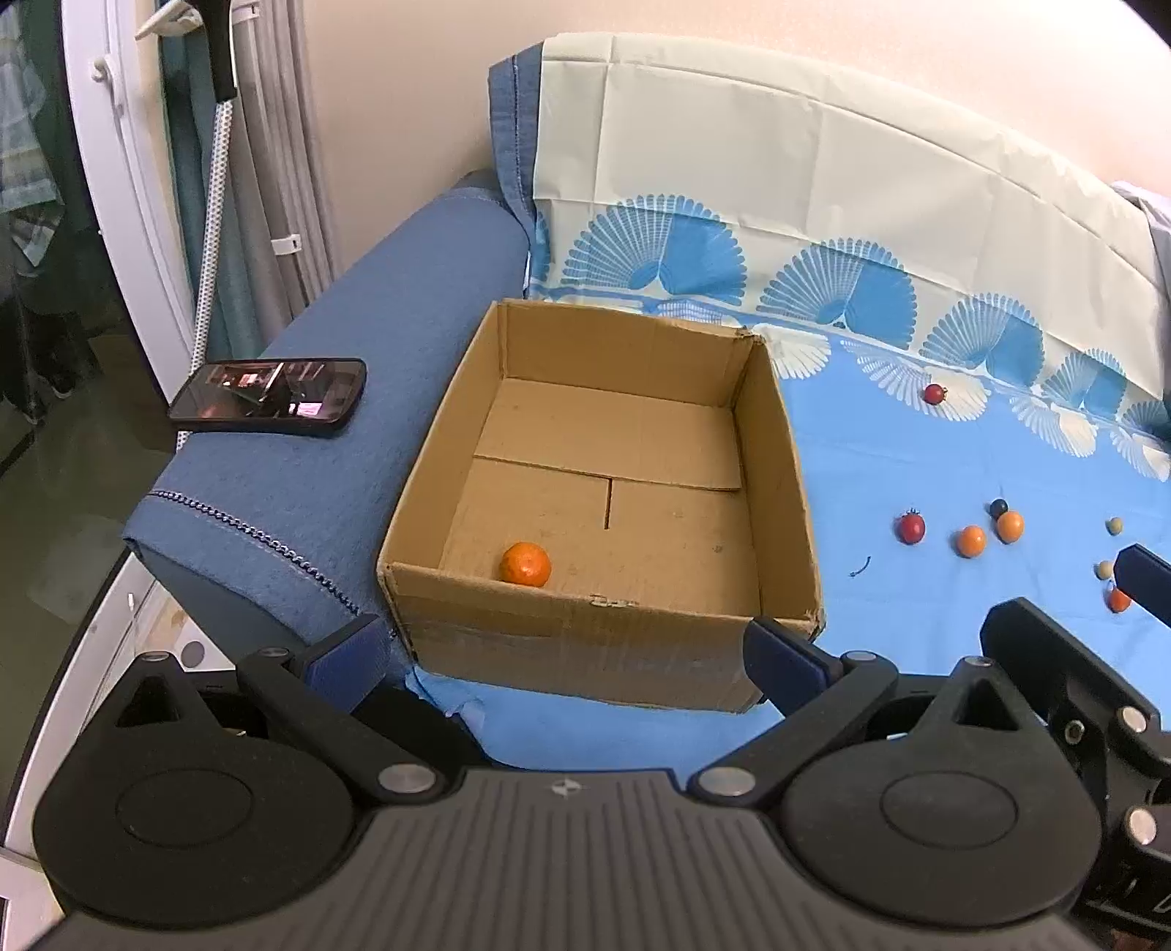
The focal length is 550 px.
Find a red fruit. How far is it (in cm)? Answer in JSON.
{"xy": [913, 526], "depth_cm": 50.2}
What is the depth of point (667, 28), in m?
0.619
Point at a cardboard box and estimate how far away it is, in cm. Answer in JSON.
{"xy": [628, 444], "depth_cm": 55.2}
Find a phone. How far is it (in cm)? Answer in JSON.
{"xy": [307, 397], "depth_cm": 36.0}
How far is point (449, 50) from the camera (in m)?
0.699
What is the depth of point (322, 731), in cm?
6.9
